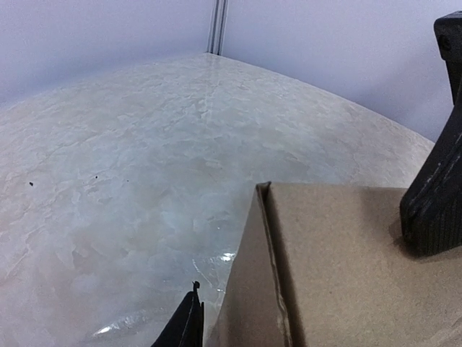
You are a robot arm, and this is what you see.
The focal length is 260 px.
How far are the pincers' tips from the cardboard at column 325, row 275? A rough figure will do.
I'd put it at 6 centimetres.
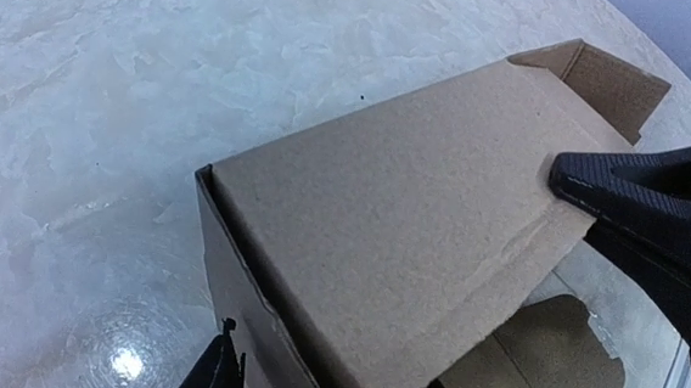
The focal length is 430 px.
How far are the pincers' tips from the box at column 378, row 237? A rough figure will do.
I'd put it at 4 centimetres.
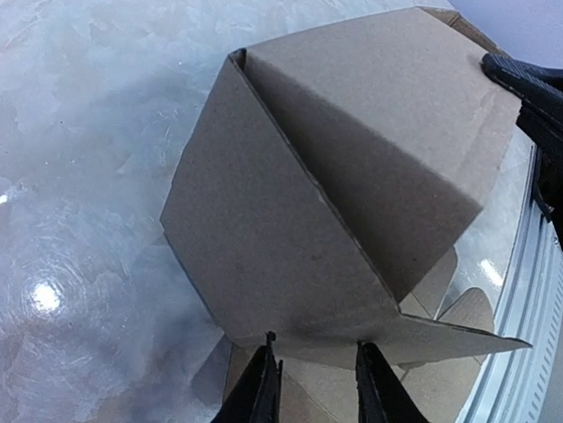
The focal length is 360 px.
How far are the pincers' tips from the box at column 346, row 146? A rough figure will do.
I'd put it at 6 centimetres.
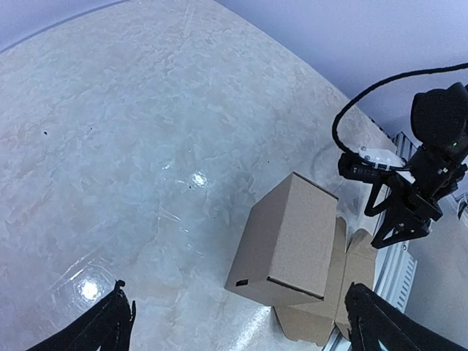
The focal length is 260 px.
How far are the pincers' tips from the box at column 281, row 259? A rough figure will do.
I'd put it at 11 centimetres.
